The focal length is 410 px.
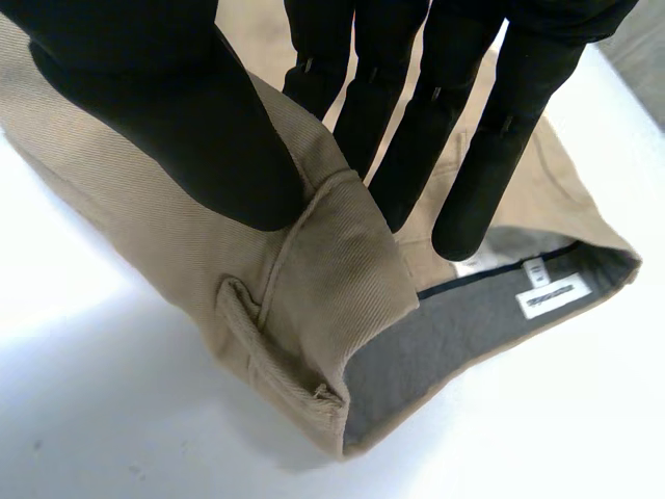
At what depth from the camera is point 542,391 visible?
9.43 inches

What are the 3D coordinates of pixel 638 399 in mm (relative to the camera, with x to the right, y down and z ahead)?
(211, 105, 277)

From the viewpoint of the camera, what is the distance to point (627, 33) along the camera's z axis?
61.6 cm

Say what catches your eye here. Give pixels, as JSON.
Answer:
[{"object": "khaki shorts", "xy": [343, 282]}]

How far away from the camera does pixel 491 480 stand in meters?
0.197

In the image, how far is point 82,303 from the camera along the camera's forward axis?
0.152 meters

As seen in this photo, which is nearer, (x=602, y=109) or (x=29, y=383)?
(x=29, y=383)

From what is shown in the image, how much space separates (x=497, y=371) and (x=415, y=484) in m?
0.084

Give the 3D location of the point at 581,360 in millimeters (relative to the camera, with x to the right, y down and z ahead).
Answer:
(167, 75, 268)

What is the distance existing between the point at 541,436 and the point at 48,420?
233 mm

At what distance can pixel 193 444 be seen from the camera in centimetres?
14.8

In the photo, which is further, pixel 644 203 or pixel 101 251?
pixel 644 203

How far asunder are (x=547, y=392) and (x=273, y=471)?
0.564ft

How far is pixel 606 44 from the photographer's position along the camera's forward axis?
63.6 centimetres

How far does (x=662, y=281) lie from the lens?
37.4cm

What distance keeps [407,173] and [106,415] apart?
0.430ft

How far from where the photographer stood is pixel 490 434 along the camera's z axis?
208mm

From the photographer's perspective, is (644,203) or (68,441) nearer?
(68,441)
